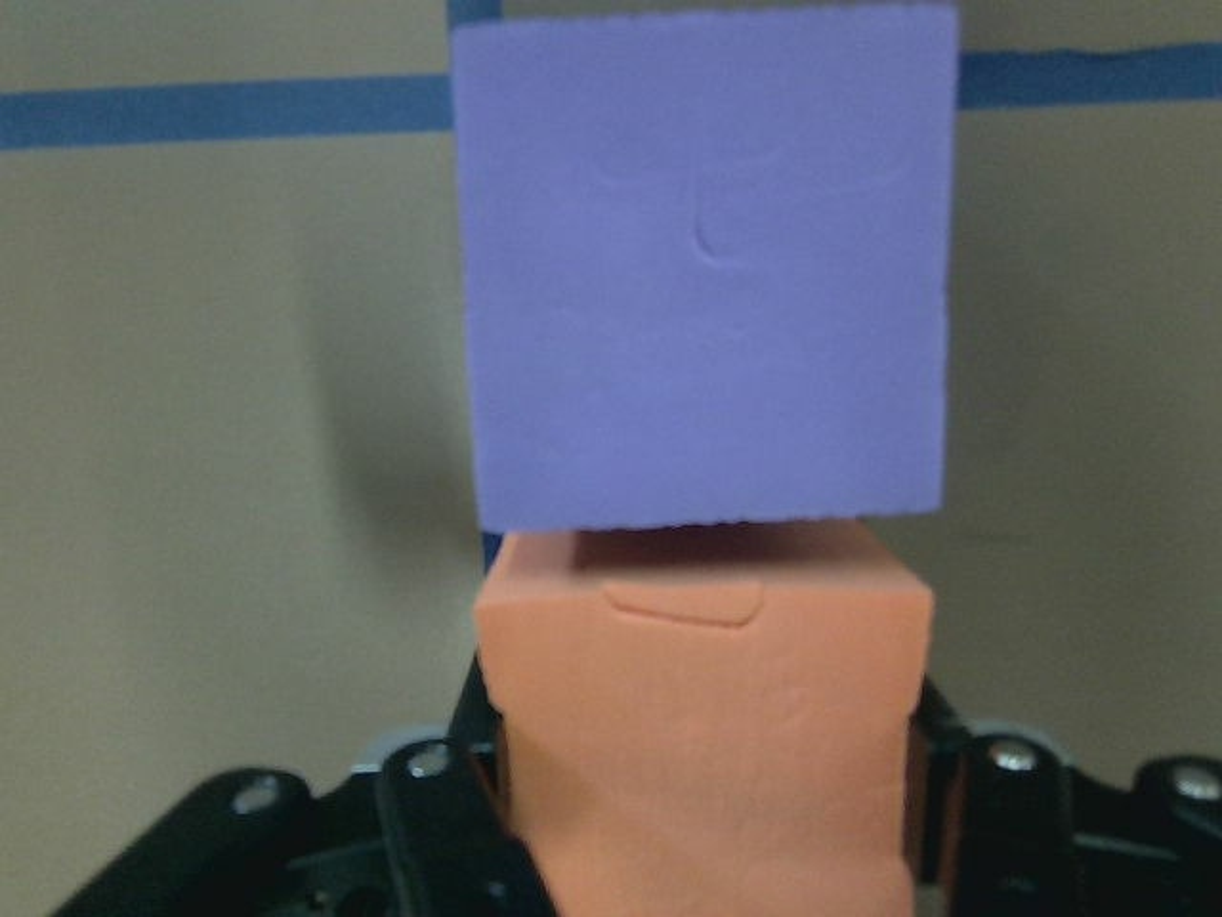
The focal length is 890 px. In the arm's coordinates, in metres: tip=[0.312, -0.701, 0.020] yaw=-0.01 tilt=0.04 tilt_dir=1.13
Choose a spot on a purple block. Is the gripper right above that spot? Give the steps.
Purple block: pixel (707, 268)
Spot straight below the gripper: (691, 672)
Gap right in the image ≈ -0.001 m
Gap up in the image ≈ 0.069 m
Image right, in the arm's axes = (cos(yaw), sin(yaw)) = (cos(-0.01), sin(-0.01)) = (1.000, -0.010)
Image up, in the arm's axes = (-sin(yaw), cos(yaw)) = (0.010, 1.000)
Move = gap right × image right + gap up × image up = -0.001 × (1.000, -0.010) + 0.069 × (0.010, 1.000) = (0.000, 0.069) m
New position = tip + move = (0.312, -0.701) + (0.000, 0.069) = (0.312, -0.632) m
Length of the move = √(0.000² + 0.069²) = 0.069 m
Lined up (within 0.02 m)? 0.069 ≥ 0.02, so no
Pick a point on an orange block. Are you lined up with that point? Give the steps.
Orange block: pixel (703, 707)
Spot straight below the gripper: (691, 672)
Gap right in the image ≈ -0.001 m
Gap up in the image ≈ 0.011 m, ignoring height (the point only appears below the landing spot because of the viewpoint)
Image right, in the arm's axes = (cos(yaw), sin(yaw)) = (cos(-0.01), sin(-0.01)) = (1.000, -0.010)
Image up, in the arm's axes = (-sin(yaw), cos(yaw)) = (0.010, 1.000)
Move = gap right × image right + gap up × image up = -0.001 × (1.000, -0.010) + 0.011 × (0.010, 1.000) = (-0.001, 0.011) m
New position = tip + move = (0.312, -0.701) + (-0.001, 0.011) = (0.311, -0.690) m
Length of the move = √((-0.001)² + 0.011²) = 0.011 m
Lined up (within 0.02 m)? 0.011 < 0.02, so yes
